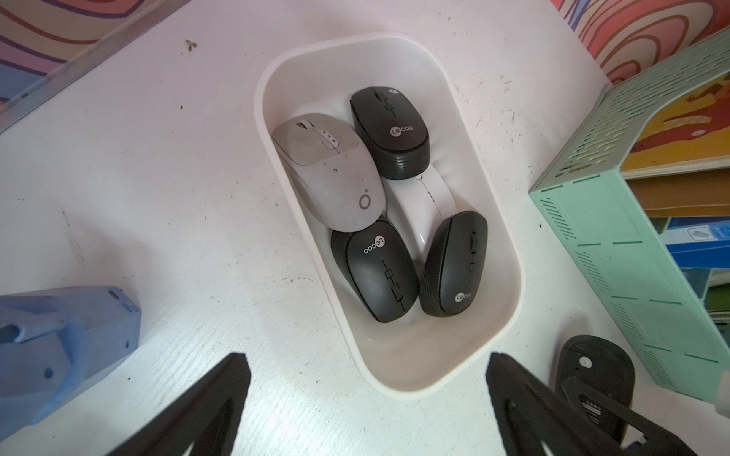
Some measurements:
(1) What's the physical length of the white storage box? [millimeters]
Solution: approx. 252 millimeters
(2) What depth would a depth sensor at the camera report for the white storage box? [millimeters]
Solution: approx. 203 millimeters
